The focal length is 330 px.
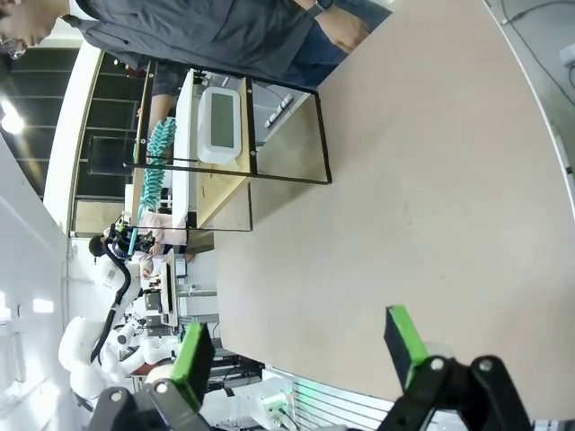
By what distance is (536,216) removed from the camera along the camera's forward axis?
0.861 feet

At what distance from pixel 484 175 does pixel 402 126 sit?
0.154m

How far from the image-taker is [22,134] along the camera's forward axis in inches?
172.28

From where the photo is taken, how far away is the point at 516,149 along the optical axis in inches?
11.10

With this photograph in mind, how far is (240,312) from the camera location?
3.305ft

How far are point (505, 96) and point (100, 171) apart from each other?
28.43 inches

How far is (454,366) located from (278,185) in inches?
27.78

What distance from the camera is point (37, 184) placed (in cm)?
449.3

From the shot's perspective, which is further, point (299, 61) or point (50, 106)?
point (50, 106)

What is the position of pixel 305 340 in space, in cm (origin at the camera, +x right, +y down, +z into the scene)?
(3.8, 25.2, 65.6)

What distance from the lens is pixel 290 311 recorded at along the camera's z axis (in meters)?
0.714

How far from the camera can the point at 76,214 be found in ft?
16.430

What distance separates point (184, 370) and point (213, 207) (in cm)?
63.1

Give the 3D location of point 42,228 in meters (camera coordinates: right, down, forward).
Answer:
(-3.454, 0.093, 3.635)

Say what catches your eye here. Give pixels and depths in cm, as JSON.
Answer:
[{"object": "shelf", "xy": [224, 192], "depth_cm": 64.4}]

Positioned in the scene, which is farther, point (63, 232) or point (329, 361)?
point (63, 232)

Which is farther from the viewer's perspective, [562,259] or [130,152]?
[130,152]

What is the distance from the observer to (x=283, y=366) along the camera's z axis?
742 millimetres
